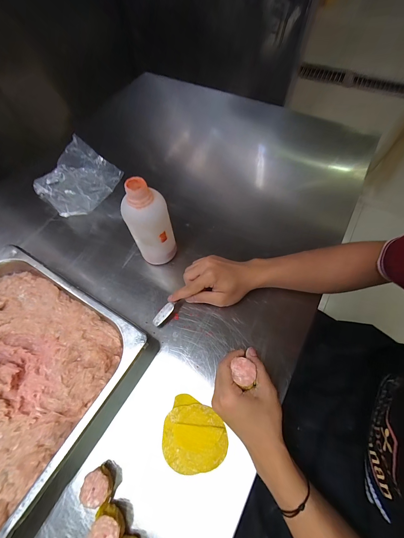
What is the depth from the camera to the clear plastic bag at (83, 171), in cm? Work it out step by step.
Edge pixels: (100, 155), (54, 209)
Real span across the view ≈ 15.7 cm
Span in pixels = √((100 − 54)² + (209 − 155)²) = 71 px
Focal length ≈ 240 px
Depth = focal length × real span / span in pixels = 240 × 15.7 / 71 = 53.1 cm
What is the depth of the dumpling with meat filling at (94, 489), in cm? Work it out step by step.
Edge pixels: (96, 468), (96, 508)
Real span across the view ≈ 5.3 cm
Span in pixels = 508 − 468 = 40 px
Depth = focal length × real span / span in pixels = 240 × 5.3 / 40 = 31.8 cm
